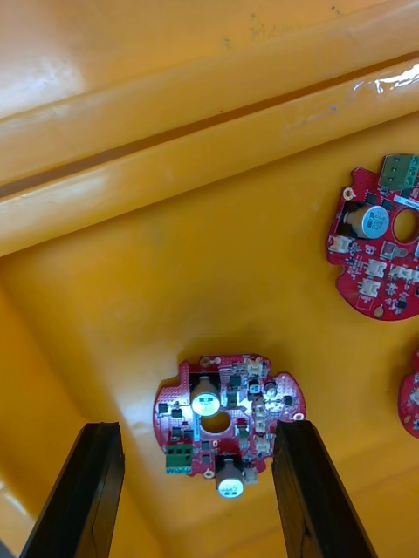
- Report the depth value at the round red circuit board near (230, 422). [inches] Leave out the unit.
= 8.2
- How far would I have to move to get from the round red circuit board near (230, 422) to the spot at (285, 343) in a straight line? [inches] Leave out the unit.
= 2.3
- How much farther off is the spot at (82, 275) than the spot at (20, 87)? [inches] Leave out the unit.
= 1.2
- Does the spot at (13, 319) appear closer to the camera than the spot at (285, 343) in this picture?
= Yes.
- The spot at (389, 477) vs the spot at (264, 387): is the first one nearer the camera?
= No.
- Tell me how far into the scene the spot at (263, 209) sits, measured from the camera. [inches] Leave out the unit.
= 6.9
